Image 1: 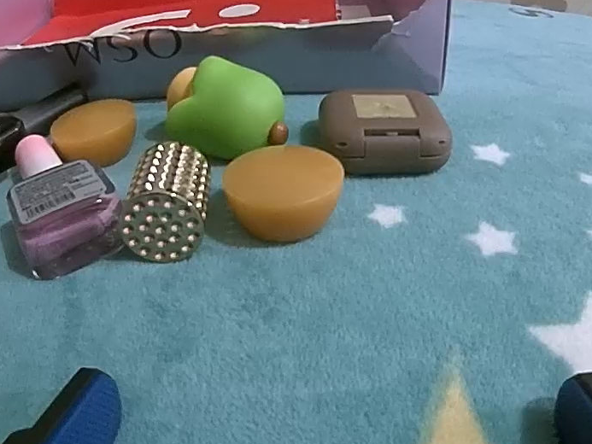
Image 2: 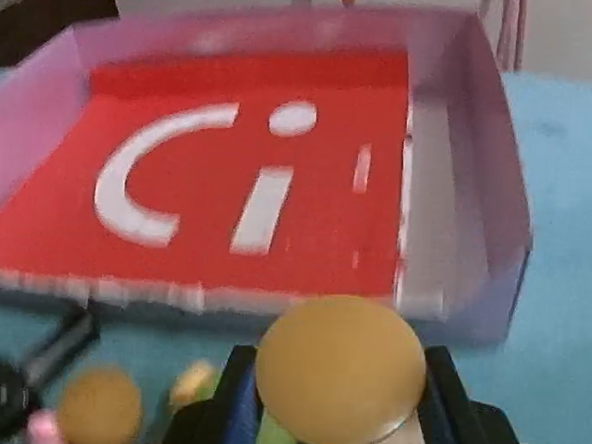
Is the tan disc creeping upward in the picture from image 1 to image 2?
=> no
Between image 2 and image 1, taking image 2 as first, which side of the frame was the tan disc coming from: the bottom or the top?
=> the bottom
